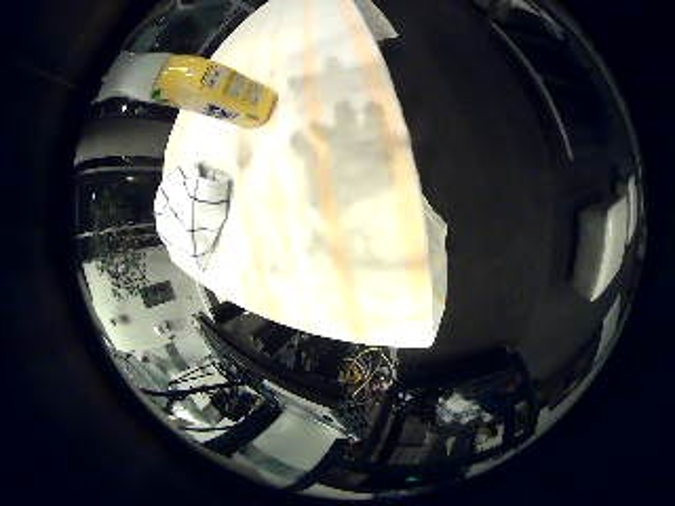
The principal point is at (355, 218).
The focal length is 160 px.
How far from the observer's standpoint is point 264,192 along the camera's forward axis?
0.568 ft

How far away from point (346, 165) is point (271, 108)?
12.9cm

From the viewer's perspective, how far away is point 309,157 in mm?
148

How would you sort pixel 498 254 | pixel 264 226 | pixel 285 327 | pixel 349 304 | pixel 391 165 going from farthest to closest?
pixel 498 254
pixel 285 327
pixel 264 226
pixel 349 304
pixel 391 165

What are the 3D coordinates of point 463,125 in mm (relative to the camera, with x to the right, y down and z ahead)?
(500, -408, 636)

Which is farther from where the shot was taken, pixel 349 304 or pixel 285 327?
pixel 285 327

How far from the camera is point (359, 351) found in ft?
1.465

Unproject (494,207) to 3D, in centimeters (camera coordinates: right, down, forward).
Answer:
(62.5, -0.8, 60.4)

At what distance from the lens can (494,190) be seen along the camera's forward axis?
60.2cm

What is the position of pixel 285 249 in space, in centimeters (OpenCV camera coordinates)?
(-8.3, 4.5, 16.6)

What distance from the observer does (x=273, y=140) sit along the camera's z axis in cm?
16.4

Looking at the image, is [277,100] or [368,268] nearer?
[368,268]

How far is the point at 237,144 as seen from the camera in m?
0.193

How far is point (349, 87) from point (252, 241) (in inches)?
8.57

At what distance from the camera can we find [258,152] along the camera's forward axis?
0.572ft

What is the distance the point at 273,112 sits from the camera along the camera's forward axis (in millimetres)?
163

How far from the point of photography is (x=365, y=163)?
5.09 inches

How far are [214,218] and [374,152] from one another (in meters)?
0.249

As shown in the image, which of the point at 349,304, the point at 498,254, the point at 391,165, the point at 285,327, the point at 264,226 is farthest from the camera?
the point at 498,254

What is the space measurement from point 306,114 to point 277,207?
105 mm

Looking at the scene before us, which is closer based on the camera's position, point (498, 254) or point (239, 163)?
point (239, 163)

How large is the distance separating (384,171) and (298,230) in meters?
0.103

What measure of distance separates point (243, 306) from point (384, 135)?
1.146 feet
